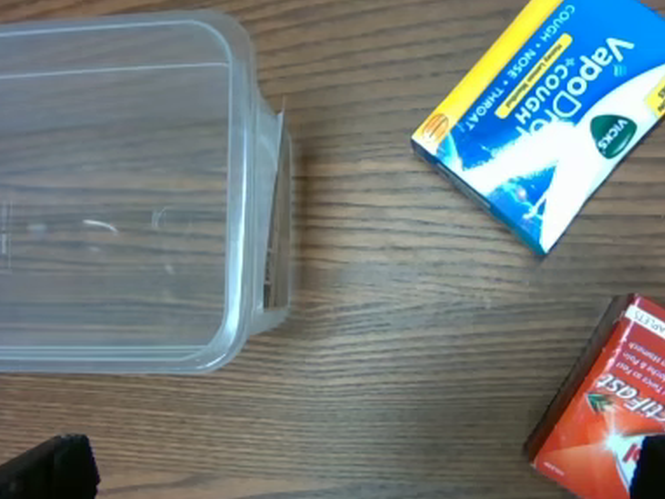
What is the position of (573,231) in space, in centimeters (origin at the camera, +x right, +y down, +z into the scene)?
(11.7, -0.9, 27.0)

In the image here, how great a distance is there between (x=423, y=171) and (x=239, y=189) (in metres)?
0.113

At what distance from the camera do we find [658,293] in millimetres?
259

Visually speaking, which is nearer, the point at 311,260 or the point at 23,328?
the point at 311,260

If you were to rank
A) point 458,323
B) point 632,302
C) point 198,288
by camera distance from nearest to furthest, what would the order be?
point 632,302 < point 458,323 < point 198,288

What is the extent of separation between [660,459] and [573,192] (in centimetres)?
17.8

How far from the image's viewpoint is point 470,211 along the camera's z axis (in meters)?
0.281

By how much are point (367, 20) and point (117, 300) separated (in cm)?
20.3

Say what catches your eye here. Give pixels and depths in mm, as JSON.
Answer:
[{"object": "red ActiFast box", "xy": [660, 410], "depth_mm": 224}, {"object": "container", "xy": [11, 192], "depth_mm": 336}]

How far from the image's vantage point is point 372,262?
11.38 inches

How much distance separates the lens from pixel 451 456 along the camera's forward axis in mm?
273

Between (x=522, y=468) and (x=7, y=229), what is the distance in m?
0.310

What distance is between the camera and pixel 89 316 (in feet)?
1.044

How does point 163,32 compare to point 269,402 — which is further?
point 269,402

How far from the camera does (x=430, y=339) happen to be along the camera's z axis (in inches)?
11.01

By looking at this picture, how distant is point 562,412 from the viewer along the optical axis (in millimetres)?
237

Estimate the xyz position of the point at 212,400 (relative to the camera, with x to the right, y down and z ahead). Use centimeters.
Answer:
(-6.3, 8.0, 30.0)

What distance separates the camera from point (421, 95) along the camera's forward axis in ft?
0.957
